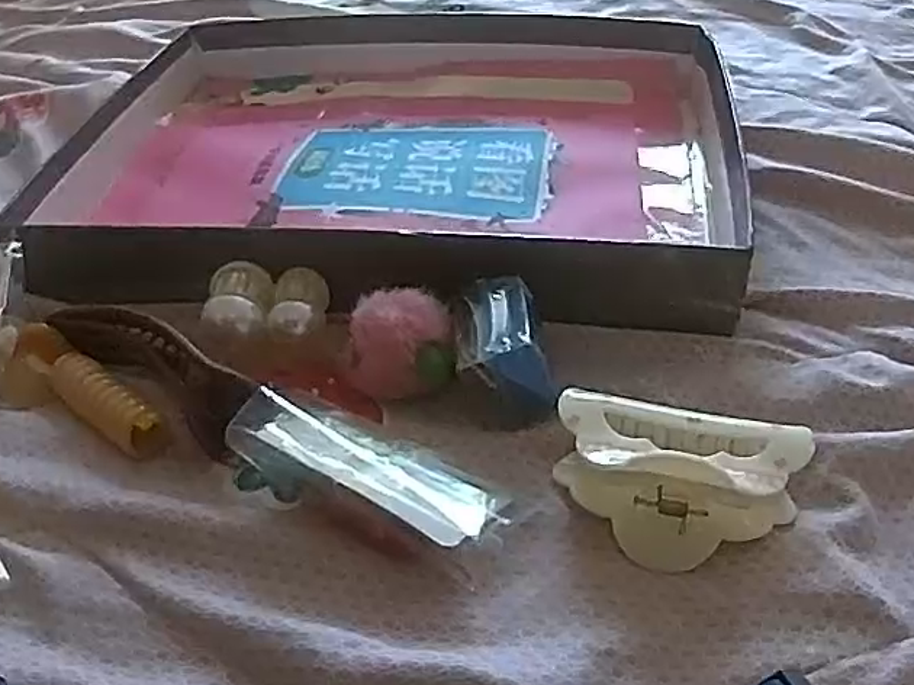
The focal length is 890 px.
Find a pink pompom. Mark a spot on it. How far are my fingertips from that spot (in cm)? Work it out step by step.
Where the fingertips would meet: pixel (387, 678), depth ≈ 12.9 cm
Pink pompom: pixel (402, 334), depth ≈ 28.1 cm
Forward = object depth - fingertip depth = 28.1 - 12.9 = 15.2 cm
Right of the fingertips ≈ 0.6 cm
Down from the fingertips ≈ -6.8 cm
Straight-line distance = sqrt(forward^2 + right^2 + down^2) = sqrt(15.2^2 + 0.6^2 + (-6.8)^2) = 16.7 cm
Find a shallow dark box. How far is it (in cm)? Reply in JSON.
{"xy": [80, 261], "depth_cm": 34.3}
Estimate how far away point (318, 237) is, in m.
0.310
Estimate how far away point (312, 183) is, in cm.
40.0
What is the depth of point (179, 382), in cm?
28.1
